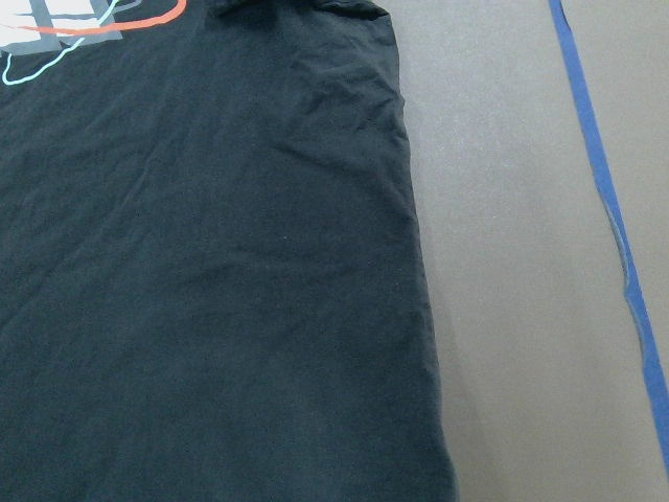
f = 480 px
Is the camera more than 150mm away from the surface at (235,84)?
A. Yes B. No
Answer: A
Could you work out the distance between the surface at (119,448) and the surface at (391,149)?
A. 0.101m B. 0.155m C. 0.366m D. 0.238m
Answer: D
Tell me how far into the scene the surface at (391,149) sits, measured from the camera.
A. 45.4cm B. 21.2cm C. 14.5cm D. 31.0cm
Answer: D
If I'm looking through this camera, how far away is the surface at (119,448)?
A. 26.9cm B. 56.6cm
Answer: A
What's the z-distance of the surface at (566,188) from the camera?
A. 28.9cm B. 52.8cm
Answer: A
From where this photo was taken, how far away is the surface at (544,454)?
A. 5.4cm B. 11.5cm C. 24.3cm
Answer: C
